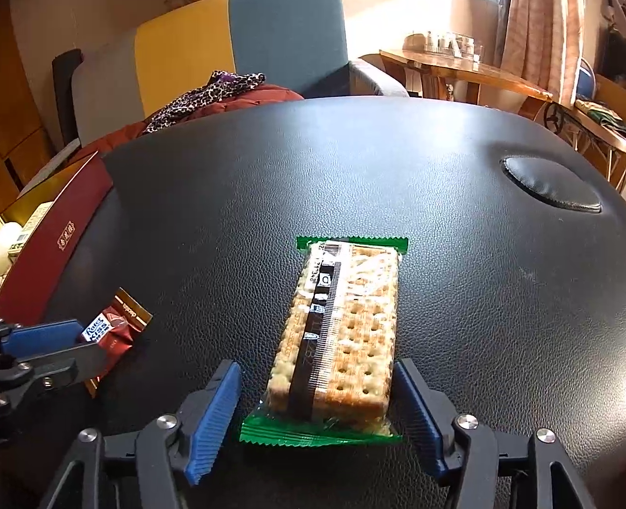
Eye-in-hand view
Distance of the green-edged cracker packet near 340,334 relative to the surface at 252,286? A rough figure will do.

Roughly 7 cm.

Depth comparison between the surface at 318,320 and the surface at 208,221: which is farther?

The surface at 208,221.

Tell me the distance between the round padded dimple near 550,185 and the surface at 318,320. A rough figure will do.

Roughly 32 cm.

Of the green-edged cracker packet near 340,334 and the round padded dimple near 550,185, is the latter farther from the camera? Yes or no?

Yes.

